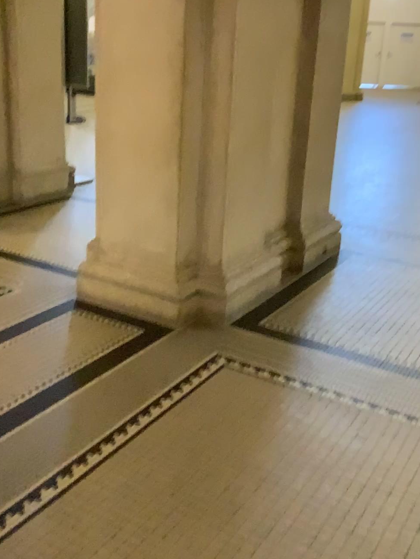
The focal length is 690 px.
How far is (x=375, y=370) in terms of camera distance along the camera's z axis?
10.9 feet

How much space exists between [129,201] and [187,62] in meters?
0.83

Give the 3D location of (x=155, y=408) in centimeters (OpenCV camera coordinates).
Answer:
(-23, 53, 289)

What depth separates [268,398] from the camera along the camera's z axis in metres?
3.01

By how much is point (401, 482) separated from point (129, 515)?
966mm

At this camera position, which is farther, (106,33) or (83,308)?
(83,308)

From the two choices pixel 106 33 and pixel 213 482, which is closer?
pixel 213 482

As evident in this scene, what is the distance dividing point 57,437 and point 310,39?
2895mm

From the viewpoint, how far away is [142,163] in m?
3.67

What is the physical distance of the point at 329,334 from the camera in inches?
145

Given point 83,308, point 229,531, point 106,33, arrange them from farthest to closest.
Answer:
point 83,308, point 106,33, point 229,531

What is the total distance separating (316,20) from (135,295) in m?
2.09

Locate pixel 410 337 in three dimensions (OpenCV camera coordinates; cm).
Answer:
(106, 30, 368)

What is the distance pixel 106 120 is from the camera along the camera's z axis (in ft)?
12.2

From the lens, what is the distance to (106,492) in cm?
238

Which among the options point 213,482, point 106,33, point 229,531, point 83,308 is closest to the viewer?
point 229,531

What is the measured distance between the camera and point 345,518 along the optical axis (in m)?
2.32

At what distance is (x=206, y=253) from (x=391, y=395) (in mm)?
1253

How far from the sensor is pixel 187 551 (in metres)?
2.14

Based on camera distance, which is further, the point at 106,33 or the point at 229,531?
the point at 106,33

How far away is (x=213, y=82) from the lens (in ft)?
11.6

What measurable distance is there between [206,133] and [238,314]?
101cm

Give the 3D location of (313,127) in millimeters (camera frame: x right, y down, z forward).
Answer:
(678, -995, 4446)
